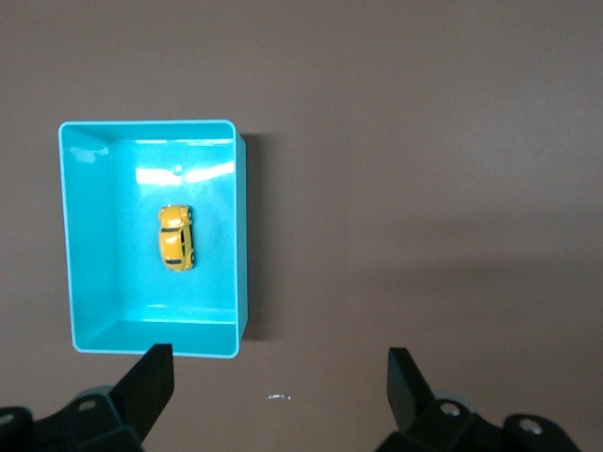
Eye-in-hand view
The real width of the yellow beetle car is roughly 2 in.
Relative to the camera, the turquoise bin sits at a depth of 23 in.
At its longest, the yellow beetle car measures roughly 4 in.
